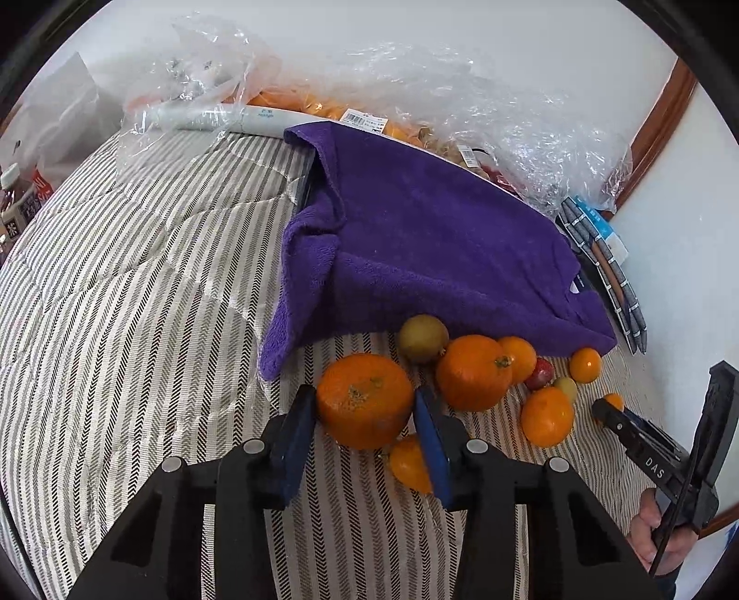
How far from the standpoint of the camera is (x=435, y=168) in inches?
10.67

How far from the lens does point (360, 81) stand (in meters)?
0.29

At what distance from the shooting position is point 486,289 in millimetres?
211

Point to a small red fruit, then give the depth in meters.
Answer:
(539,373), 0.167 meters

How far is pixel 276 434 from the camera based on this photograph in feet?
0.27

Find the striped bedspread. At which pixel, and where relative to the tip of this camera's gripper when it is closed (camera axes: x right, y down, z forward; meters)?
[138,323], offset (-0.114, -0.033, -0.020)

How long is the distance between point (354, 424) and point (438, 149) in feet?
1.20

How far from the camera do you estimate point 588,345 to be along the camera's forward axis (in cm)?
20.1

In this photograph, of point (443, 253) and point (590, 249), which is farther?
point (590, 249)

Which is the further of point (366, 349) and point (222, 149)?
point (222, 149)

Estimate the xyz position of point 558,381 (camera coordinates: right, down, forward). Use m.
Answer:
(0.147, 0.047, 0.175)

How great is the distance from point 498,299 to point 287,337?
0.12 metres

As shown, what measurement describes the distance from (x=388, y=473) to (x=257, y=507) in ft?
0.25

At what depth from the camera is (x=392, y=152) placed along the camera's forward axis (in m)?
0.26

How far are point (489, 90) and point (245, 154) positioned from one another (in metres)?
0.38

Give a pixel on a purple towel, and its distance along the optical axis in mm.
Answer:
(439,240), 223 mm

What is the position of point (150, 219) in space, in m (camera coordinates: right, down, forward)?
(-0.149, -0.070, 0.146)

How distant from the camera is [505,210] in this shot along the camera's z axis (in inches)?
11.97

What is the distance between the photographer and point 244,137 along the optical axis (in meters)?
0.24

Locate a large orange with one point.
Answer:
(364, 399)

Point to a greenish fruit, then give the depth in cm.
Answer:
(423, 338), 14.2 cm
